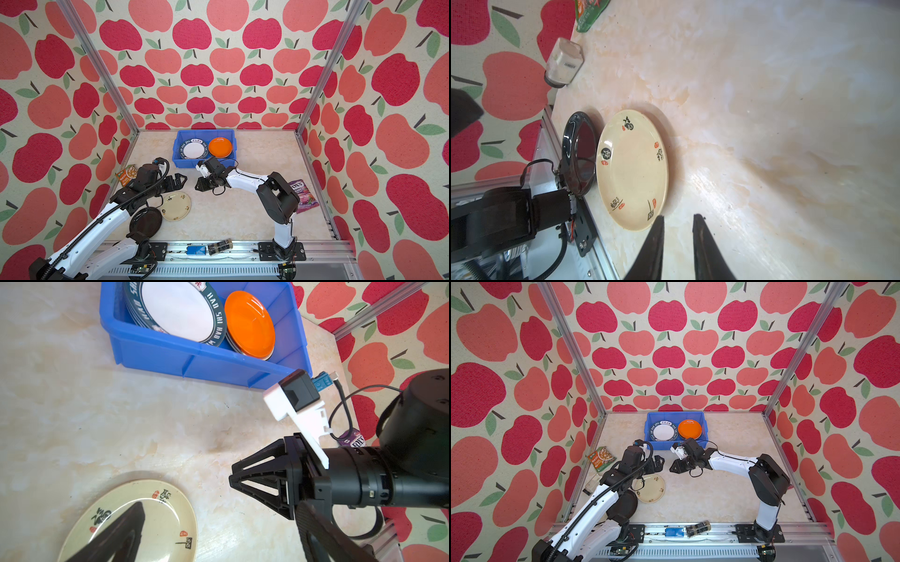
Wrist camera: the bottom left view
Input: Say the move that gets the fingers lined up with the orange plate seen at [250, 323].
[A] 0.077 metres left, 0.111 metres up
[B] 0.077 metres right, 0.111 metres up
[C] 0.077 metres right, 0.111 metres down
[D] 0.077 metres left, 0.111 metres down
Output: [B] 0.077 metres right, 0.111 metres up
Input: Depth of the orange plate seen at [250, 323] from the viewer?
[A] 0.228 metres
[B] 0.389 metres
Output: [B] 0.389 metres
